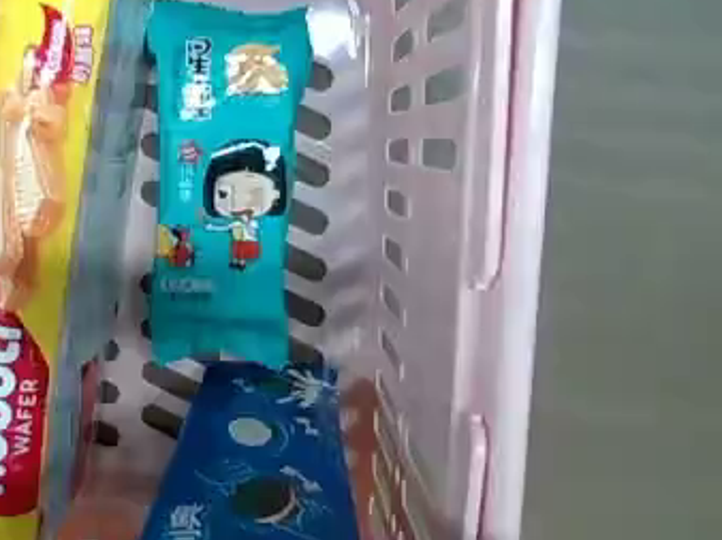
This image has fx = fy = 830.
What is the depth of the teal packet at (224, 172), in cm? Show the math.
Actual span ≈ 12.0 cm
Edge pixels: (218, 351), (231, 12)
Span in the image = √((231 - 218)² + (351 - 12)²) = 339 px
Distance = focal length × actual span / span in the image = 830 × 12.0 / 339 = 29.4 cm
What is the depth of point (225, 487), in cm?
22.3
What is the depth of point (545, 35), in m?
0.160
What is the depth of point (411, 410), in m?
0.243
